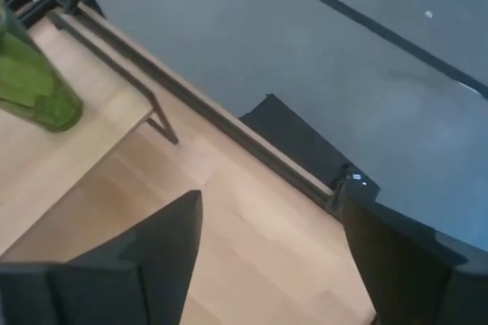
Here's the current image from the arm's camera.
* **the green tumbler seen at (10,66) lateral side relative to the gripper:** Left
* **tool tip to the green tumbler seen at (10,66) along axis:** 18.3 centimetres
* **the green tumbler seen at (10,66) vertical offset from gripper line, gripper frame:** Up 4.5 centimetres
